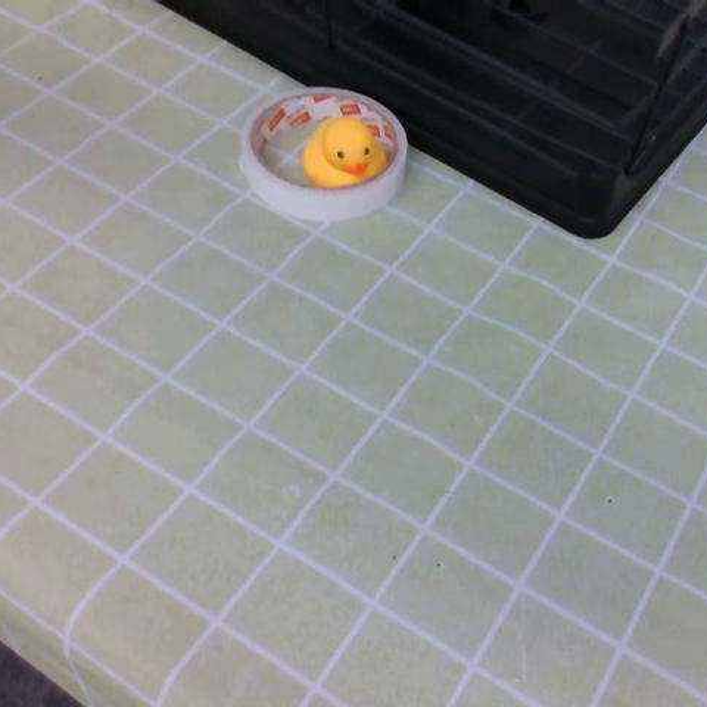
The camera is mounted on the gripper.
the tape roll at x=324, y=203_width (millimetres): 93
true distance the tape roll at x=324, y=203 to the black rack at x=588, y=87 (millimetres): 200
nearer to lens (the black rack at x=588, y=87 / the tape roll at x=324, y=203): tape roll
